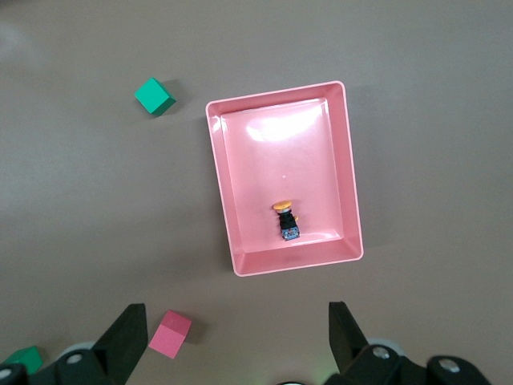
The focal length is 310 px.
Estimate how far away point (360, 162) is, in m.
0.64
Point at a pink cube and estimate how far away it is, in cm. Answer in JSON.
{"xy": [168, 338], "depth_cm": 64.2}
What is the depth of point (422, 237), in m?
0.66
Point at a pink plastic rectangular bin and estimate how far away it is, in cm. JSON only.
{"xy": [282, 142], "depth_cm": 63.7}
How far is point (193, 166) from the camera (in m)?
0.65
